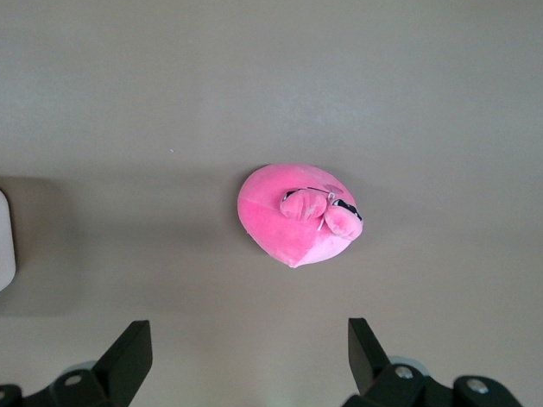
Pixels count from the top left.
Need to know how much deeper pixel <40, 254> is than the toy @ <297, 212>. Round it. Don't use digits. eighteen centimetres
At what distance from the camera does pixel <231, 63> appear? Round it. Don't use digits. fifty-four centimetres
how far between the toy @ <297, 212> and pixel <140, 161>
Round it. Don't use digits. thirty-one centimetres
Can you tell how far pixel <395, 65> is from the camera? Round it. Don't use digits. fifty-five centimetres
Distance from camera to pixel <140, 161>: does it exceed 30 centimetres? yes
What depth does the camera see pixel <444, 198> at? Round it. Don't use digits. fifty-nine centimetres
